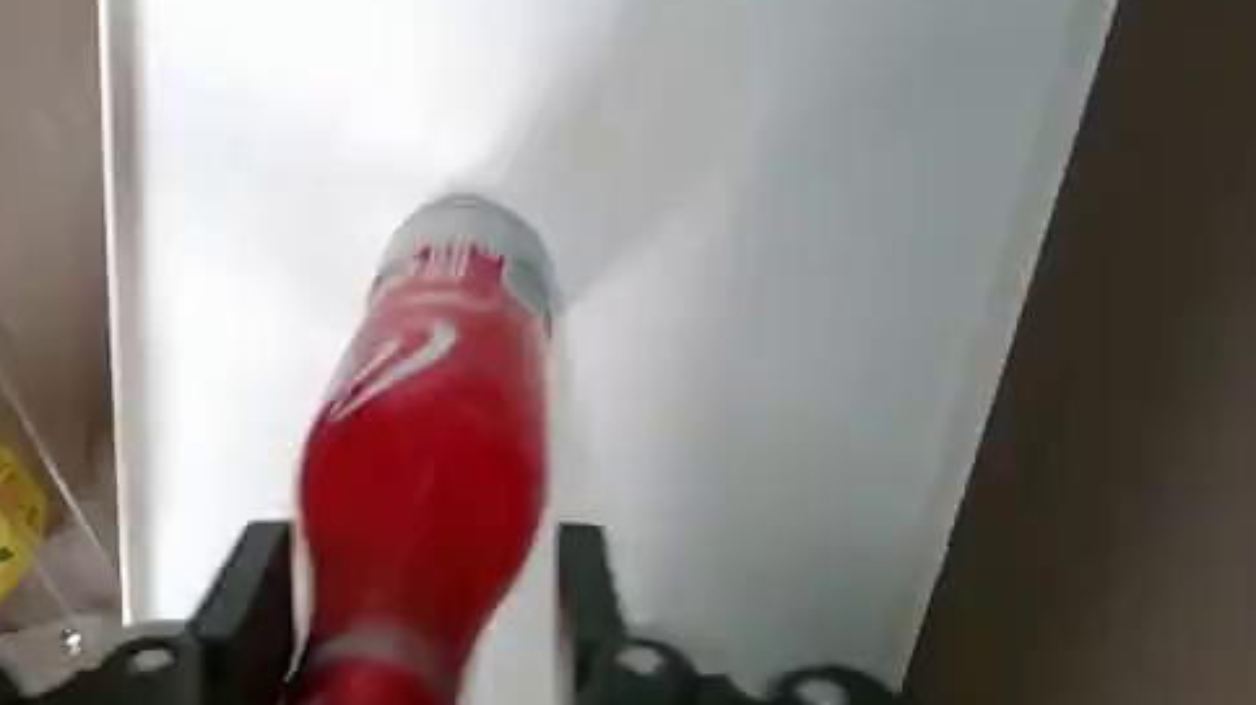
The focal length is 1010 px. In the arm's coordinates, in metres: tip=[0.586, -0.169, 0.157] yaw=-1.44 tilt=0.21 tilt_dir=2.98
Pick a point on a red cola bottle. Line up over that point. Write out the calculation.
Red cola bottle: pixel (427, 443)
Spot straight below the gripper: (427, 575)
Error right in the image ≈ -0.003 m
Error up in the image ≈ 0.011 m
Image right, in the arm's axes = (cos(yaw), sin(yaw)) = (cos(-1.44), sin(-1.44)) = (0.130, -0.991)
Image up, in the arm's axes = (-sin(yaw), cos(yaw)) = (0.991, 0.130)
Move = error right * image right + error up * image up = -0.003 * (0.130, -0.991) + 0.011 * (0.991, 0.130) = (0.011, 0.004) m
Target = tip + move = (0.586, -0.169) + (0.011, 0.004) = (0.597, -0.165) m
Length of the move = sqrt(0.011^2 + 0.004^2) = 0.012 m
Lined up before the move (within 0.02 m)? 0.012 < 0.02, so yes
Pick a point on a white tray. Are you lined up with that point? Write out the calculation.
White tray: pixel (815, 1)
Spot straight below the gripper: (427, 575)
Error right in the image ≈ 0.086 m
Error up in the image ≈ 0.073 m
Image right, in the arm's axes = (cos(yaw), sin(yaw)) = (cos(-1.44), sin(-1.44)) = (0.130, -0.991)
Image up, in the arm's axes = (-sin(yaw), cos(yaw)) = (0.991, 0.130)
Move = error right * image right + error up * image up = 0.086 * (0.130, -0.991) + 0.073 * (0.991, 0.130) = (0.084, -0.076) m
Target = tip + move = (0.586, -0.169) + (0.084, -0.076) = (0.670, -0.245) m
Length of the move = sqrt(0.084^2 + (-0.076)^2) = 0.113 m
Lined up (within 0.02 m)? 0.113 >= 0.02, so no
